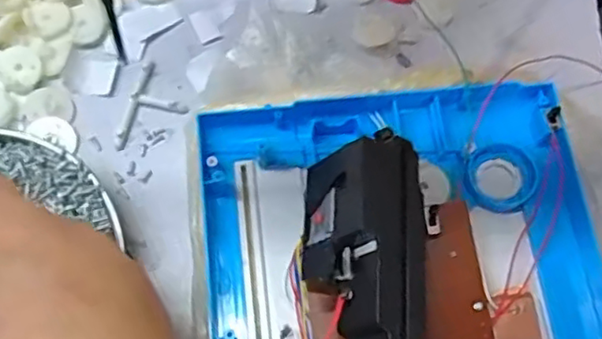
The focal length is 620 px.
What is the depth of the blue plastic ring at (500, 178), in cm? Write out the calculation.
Endpoints: (463, 178), (537, 178)
Physical size ≈ 3.3 cm
Size in the image = 537 - 463 = 74 px
Distance = focal length * physical size / size in the image = 620 * 3.3 / 74 = 27.6 cm
